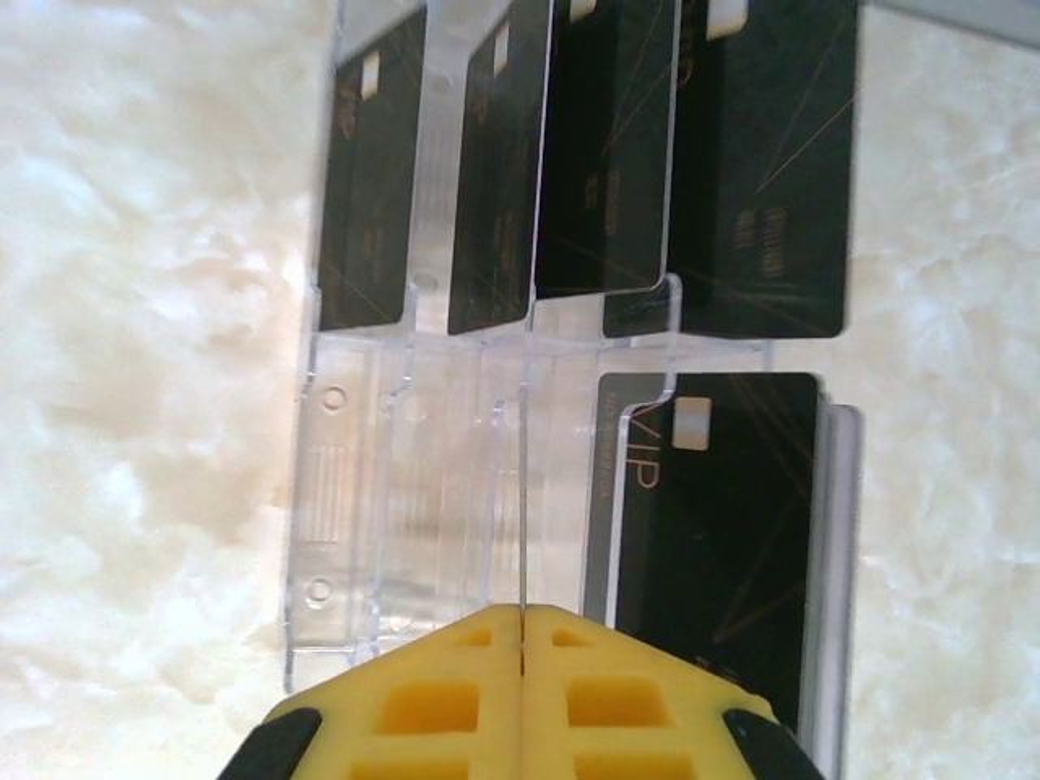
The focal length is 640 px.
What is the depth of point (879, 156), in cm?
26.1
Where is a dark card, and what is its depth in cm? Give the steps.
Pixel: (374, 134)
Opposite edges: (358, 325), (381, 36)
Span in pixels = sqrt((381 - 358)^2 + (325 - 36)^2) = 290 px
Real span: about 8.3 cm
Depth = focal length * real span / span in pixels = 640 * 8.3 / 290 = 18.3 cm
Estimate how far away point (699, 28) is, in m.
0.145
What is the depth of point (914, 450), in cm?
26.4
